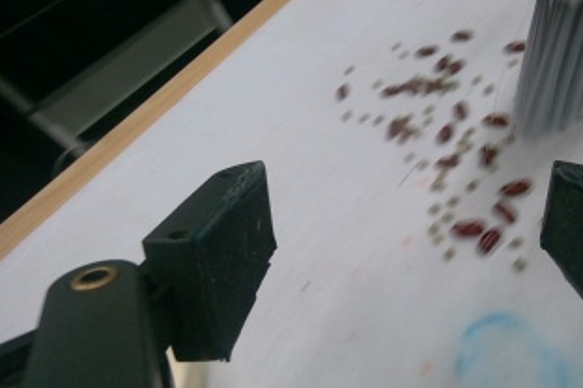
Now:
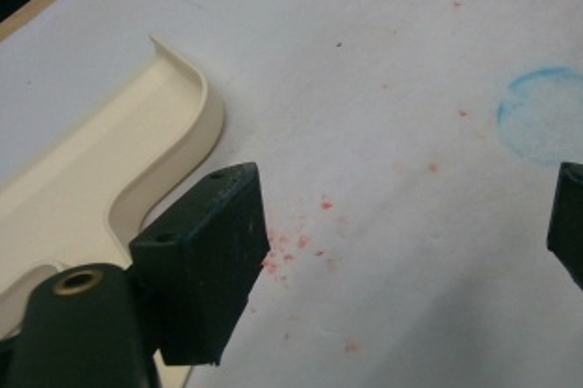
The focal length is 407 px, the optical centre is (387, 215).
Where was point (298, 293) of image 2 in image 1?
out of view
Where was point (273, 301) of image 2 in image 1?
out of view
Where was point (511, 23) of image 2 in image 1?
[457, 262]
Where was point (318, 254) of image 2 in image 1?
out of view
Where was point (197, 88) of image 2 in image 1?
hidden
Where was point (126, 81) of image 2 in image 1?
hidden
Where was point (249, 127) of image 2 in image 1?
[229, 386]
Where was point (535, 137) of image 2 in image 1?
out of view
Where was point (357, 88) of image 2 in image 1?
[328, 338]
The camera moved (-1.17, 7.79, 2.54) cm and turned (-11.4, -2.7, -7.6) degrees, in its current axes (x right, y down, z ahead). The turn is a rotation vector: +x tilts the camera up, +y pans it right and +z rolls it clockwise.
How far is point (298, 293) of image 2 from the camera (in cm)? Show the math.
In image 1: out of view, so can't triangulate
Estimated depth ~ 15.1 cm
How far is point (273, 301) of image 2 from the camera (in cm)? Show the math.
In image 1: out of view, so can't triangulate
Estimated depth ~ 15.2 cm
